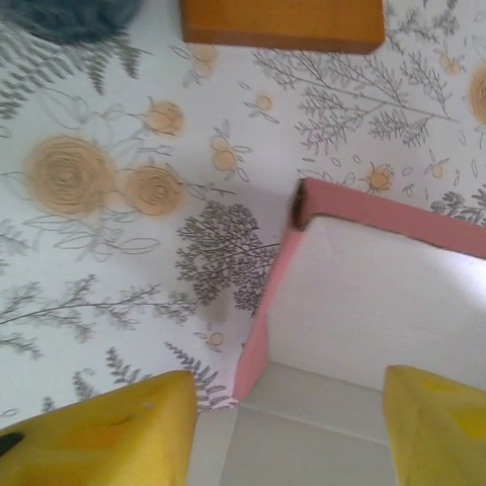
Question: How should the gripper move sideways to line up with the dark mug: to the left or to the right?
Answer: left

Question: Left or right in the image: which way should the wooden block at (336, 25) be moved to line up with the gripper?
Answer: left

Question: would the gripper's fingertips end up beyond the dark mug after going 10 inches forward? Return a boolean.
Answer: True

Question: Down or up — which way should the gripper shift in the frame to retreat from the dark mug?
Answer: down

